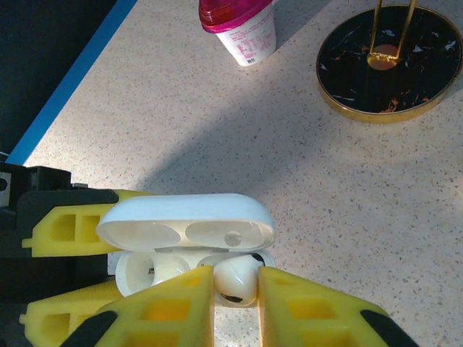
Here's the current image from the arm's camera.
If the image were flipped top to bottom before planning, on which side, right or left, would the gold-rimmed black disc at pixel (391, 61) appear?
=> right
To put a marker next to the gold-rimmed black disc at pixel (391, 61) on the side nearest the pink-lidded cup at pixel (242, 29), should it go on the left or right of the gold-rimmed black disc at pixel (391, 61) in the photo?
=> left
